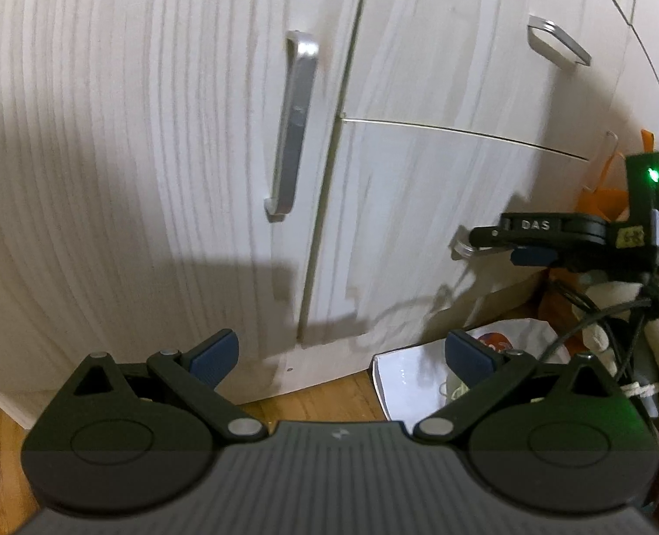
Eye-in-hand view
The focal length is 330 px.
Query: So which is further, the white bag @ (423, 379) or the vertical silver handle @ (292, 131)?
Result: the white bag
